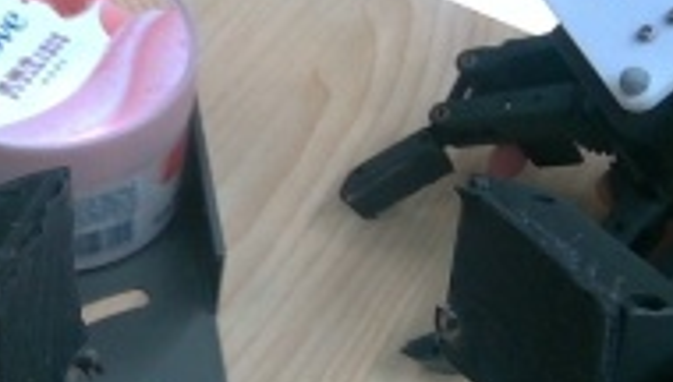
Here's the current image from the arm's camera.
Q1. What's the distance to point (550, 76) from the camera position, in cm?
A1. 28.2 cm

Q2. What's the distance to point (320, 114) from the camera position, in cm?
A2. 34.3 cm

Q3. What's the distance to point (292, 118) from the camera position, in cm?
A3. 33.9 cm

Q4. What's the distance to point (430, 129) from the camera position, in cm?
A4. 29.4 cm

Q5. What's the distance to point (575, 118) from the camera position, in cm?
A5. 26.8 cm

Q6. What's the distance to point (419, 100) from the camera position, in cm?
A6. 36.1 cm

